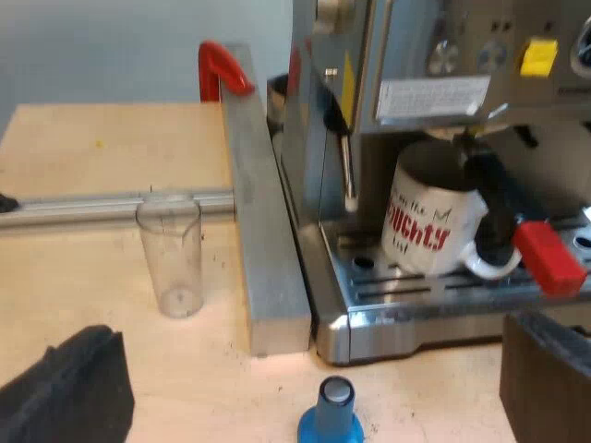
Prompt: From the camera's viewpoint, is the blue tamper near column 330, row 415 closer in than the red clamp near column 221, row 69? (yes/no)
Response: yes

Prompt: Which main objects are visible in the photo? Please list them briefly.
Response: Coffee machine, printed mug, clear glass, metal beam, red clamp, blue-based object

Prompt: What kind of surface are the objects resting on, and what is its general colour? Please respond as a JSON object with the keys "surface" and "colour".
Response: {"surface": "wooden tabletop", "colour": "light tan"}

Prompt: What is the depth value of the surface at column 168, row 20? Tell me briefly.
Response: The depth is 98.6 cm.

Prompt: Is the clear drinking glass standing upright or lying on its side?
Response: The clear glass is standing upright.

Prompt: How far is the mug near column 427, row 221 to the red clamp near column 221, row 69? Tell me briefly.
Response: ~42.8 cm

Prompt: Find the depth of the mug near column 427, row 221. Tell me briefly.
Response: I'd estimate 45.4 cm.

